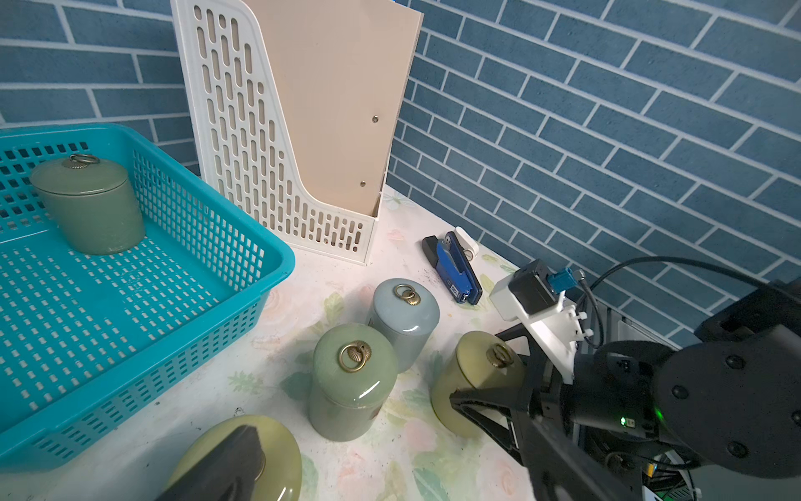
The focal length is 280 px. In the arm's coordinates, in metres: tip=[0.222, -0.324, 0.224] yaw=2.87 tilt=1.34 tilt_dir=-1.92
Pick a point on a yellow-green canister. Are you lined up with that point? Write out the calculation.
Yellow-green canister: at (277, 455)
Going straight down, the gripper lands: below the image
Gap right in the image ≈ -0.043 m
Gap up in the image ≈ 0.025 m
Image right, in the arm's axes = (cos(yaw), sin(yaw)) = (cos(2.87), sin(2.87)) = (-0.963, 0.268)
Image up, in the arm's axes = (-sin(yaw), cos(yaw)) = (-0.268, -0.963)
Move = gap right × image right + gap up × image up = -0.043 × (-0.963, 0.268) + 0.025 × (-0.268, -0.963) = (0.035, -0.036) m
New position = tip + move = (0.222, -0.324) + (0.035, -0.036) = (0.257, -0.360) m
Length of the move = √(0.035² + (-0.036)²) = 0.050 m
Lined up (within 0.02 m)? 0.050 ≥ 0.02, so no
